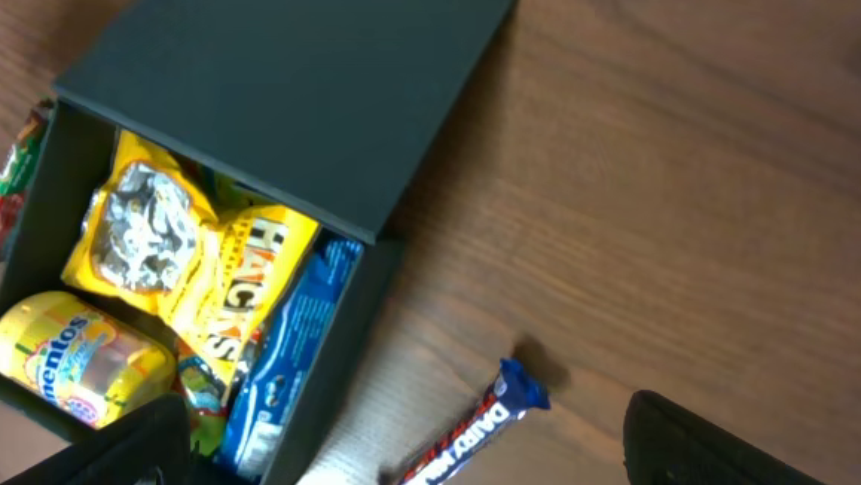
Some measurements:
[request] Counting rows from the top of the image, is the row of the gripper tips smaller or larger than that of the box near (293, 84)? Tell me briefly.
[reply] The row number is larger for the gripper tips.
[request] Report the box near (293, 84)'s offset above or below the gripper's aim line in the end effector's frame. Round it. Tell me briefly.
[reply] Shift 5 centimeters up.
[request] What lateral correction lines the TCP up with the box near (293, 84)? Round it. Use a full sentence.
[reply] Laterally, the box near (293, 84) lies away from the gripper tips by 6 centimeters left.
